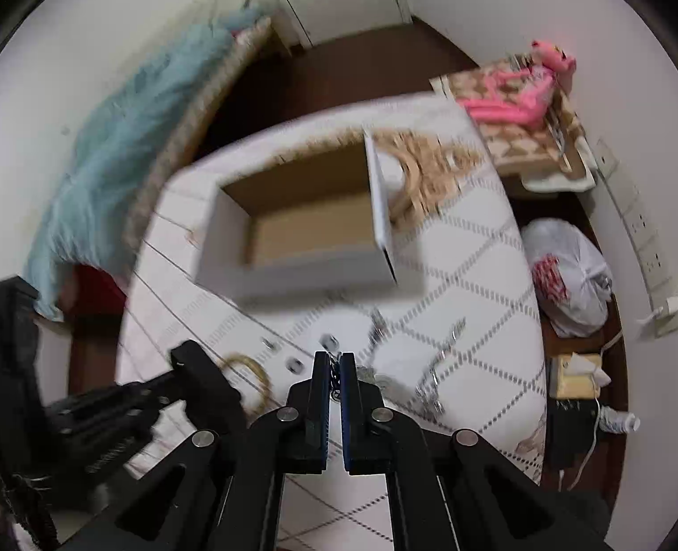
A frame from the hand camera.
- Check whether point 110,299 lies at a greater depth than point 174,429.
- Yes
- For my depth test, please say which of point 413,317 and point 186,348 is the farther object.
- Point 413,317
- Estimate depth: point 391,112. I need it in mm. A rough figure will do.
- Approximately 337 millimetres
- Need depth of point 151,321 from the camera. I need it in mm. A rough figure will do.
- Approximately 337 millimetres
